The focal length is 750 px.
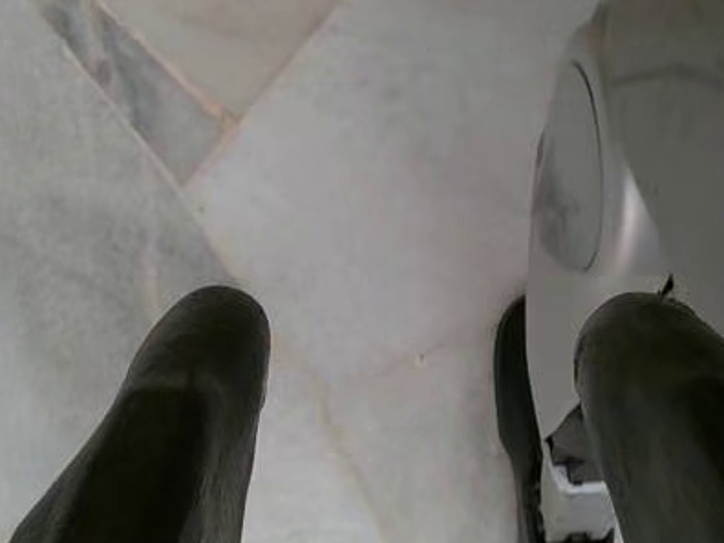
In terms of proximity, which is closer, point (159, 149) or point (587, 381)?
point (587, 381)

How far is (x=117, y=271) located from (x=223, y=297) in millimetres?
463

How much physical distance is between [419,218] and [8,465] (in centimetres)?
35.2

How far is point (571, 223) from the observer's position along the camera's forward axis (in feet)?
0.711

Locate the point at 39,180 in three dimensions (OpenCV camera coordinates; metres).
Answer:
(-0.235, -0.066, 0.545)

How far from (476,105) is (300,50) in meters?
0.127

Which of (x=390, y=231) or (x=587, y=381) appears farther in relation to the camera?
(x=390, y=231)

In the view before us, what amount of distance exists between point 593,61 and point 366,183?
32.9 cm

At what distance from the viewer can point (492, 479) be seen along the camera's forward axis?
504mm

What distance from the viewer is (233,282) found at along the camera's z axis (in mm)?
525

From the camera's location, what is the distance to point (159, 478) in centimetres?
6.2

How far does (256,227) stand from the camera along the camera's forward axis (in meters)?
0.523

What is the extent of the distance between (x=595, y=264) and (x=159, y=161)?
397mm

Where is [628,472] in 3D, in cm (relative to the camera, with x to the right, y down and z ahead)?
(3.0, 2.3, 8.2)

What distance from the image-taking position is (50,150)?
544mm

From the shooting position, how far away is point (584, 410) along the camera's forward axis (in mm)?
104

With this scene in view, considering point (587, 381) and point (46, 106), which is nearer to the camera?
point (587, 381)

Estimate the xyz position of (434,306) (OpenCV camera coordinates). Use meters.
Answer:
(0.049, 0.024, 0.509)

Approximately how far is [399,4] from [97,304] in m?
0.299

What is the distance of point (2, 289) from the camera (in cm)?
54.8

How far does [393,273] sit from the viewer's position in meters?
0.512
